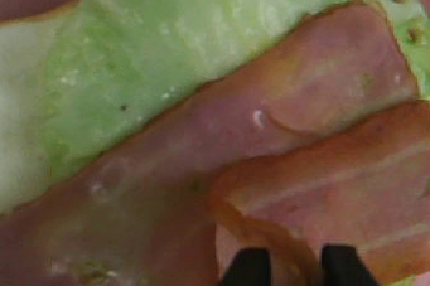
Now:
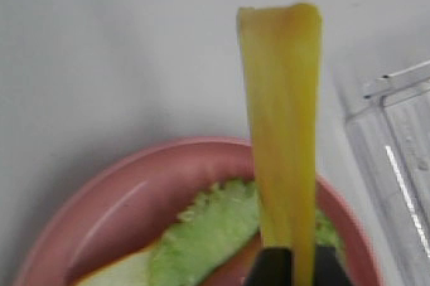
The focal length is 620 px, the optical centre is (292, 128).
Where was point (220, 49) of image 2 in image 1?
out of view
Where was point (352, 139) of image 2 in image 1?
out of view
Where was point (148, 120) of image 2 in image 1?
out of view
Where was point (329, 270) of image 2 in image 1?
on the gripper
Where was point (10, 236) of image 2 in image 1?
out of view
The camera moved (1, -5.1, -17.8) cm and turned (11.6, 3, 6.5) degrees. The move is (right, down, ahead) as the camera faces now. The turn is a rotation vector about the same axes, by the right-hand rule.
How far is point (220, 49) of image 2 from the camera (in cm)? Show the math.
In image 1: out of view, so can't triangulate
Estimated depth: about 39.4 cm
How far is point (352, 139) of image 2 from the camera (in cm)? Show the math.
In image 1: out of view, so can't triangulate
Estimated depth: about 42.5 cm
